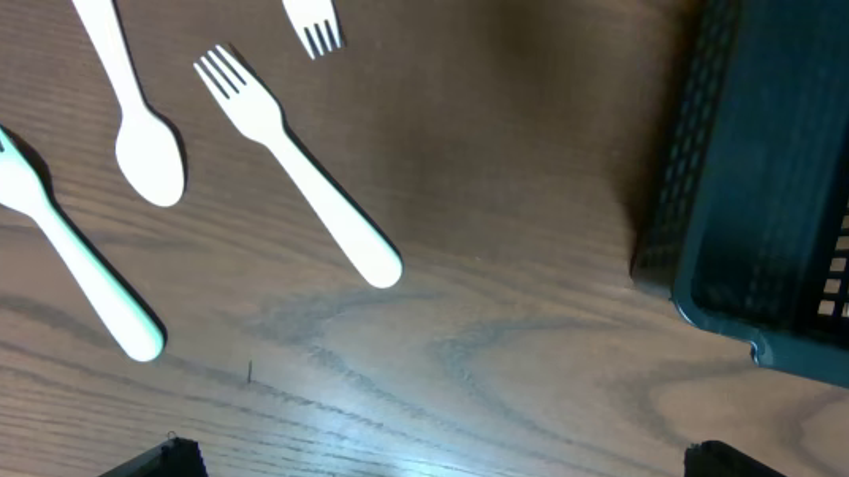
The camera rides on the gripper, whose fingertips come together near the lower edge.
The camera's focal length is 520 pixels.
The horizontal offset in the image from the tool tip to the spoon near (151,160) is 16.1 cm left.
The horizontal offset in the image from the tool tip to the fork near (13,184) is 23.5 cm left.
The horizontal offset in the image from the tool tip to the black basket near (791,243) is 20.6 cm right.
